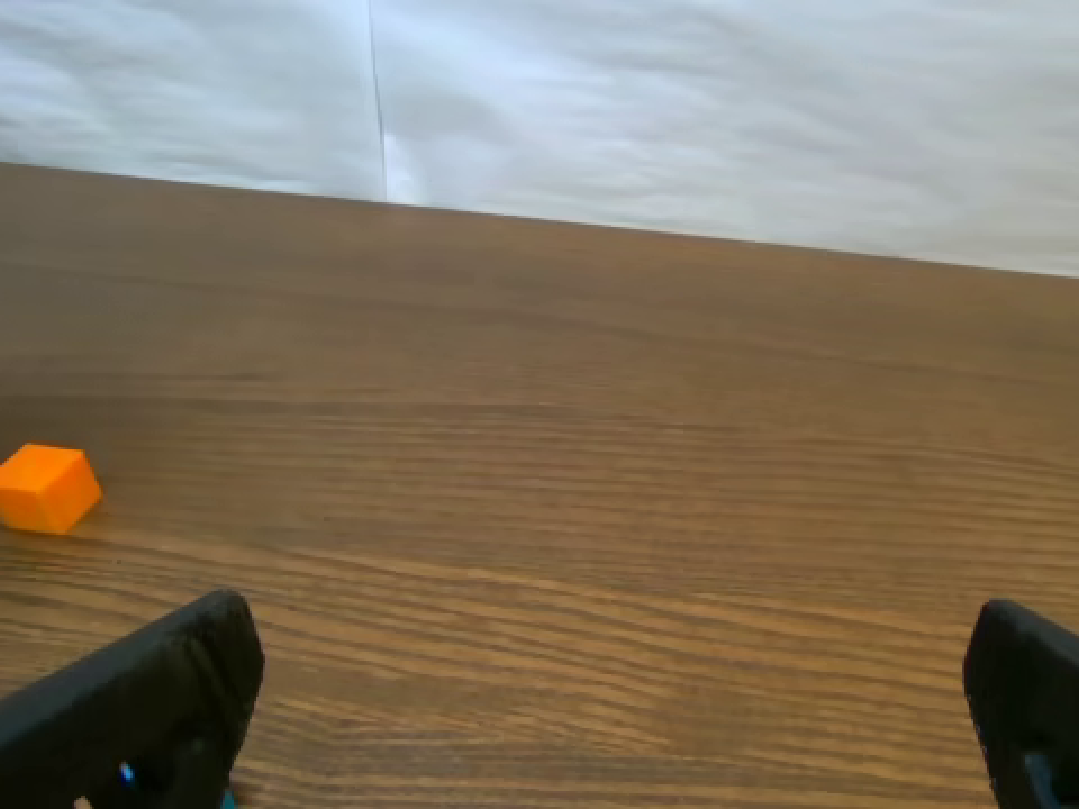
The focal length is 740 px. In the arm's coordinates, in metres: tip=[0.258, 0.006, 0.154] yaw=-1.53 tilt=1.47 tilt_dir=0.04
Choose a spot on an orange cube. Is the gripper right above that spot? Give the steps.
Orange cube: pixel (43, 493)
Going straight down, the gripper lands: below the picture
Error right in the picture ≈ -0.229 m
Error up in the picture ≈ 0.160 m
Picture right, in the arm's axes = (cos(yaw), sin(yaw)) = (cos(-1.53), sin(-1.53)) = (0.041, -0.999)
Picture up, in the arm's axes = (-sin(yaw), cos(yaw)) = (0.999, 0.041)
Move = error right · picture right + error up · picture up = -0.229 · (0.041, -0.999) + 0.160 · (0.999, 0.041) = (0.150, 0.235) m
Target = tip + move = (0.258, 0.006) + (0.150, 0.235) = (0.408, 0.241) m
Length of the move = √(0.150² + 0.235²) = 0.279 m
Lined up (within 0.02 m)? 0.279 ≥ 0.02, so no
